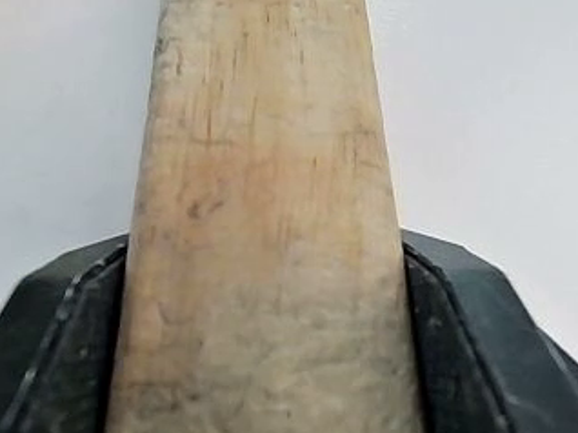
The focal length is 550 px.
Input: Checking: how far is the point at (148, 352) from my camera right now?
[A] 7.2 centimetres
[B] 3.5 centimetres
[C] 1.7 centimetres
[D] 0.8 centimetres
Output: A
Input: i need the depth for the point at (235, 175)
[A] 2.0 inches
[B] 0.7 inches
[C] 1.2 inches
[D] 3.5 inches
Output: D
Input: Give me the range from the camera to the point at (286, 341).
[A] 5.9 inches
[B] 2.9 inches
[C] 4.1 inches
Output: B
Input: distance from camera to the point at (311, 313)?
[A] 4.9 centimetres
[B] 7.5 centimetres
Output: B
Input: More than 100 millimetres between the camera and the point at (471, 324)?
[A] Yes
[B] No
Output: B
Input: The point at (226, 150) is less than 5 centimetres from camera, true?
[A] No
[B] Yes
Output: A
